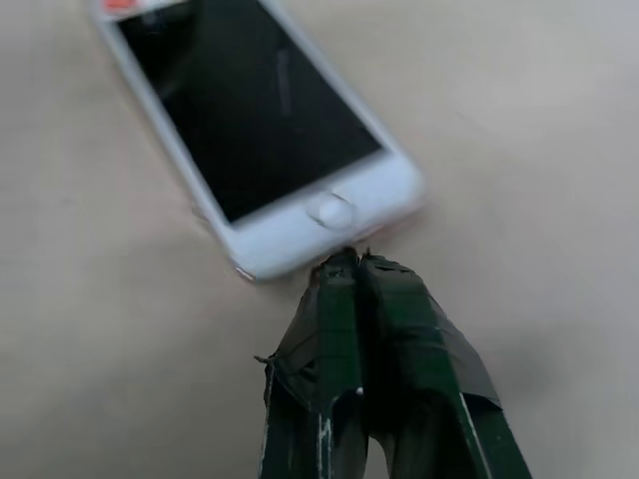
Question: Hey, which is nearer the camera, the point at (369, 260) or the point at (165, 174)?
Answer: point at (369, 260)

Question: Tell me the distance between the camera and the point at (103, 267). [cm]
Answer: 10.4

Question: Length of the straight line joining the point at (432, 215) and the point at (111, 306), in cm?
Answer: 9.2

